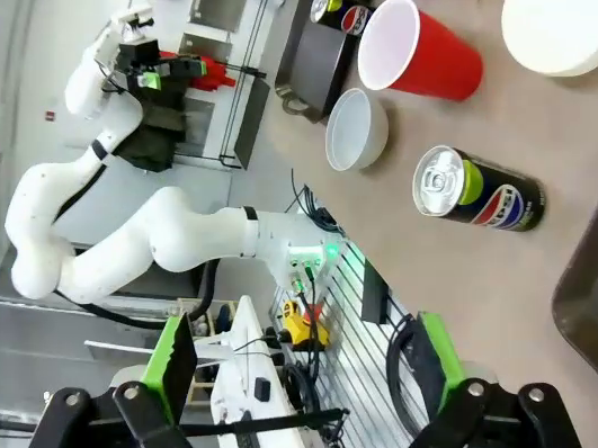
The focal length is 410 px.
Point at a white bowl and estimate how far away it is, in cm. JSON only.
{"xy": [348, 128], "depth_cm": 58.5}
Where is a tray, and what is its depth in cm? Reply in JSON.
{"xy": [318, 54], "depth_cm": 76.0}
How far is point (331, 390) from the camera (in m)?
0.83
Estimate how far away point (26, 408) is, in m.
2.54
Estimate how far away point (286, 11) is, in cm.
358.8
